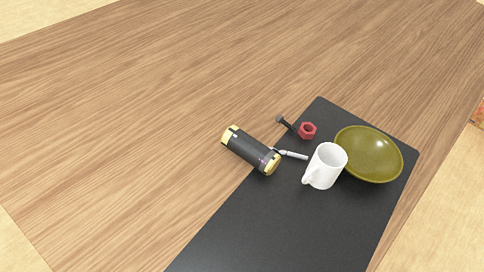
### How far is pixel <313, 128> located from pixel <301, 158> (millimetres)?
92

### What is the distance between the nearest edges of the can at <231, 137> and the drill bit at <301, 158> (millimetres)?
14

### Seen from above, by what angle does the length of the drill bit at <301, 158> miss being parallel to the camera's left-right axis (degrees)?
13

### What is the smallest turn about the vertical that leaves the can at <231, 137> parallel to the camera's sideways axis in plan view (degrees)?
37

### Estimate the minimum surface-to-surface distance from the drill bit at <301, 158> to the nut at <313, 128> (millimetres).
55

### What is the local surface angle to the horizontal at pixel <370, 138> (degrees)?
41

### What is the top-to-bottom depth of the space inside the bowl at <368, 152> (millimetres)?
38

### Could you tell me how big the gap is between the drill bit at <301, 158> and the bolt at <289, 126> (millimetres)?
61

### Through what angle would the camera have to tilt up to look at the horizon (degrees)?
50

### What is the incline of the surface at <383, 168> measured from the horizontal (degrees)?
33

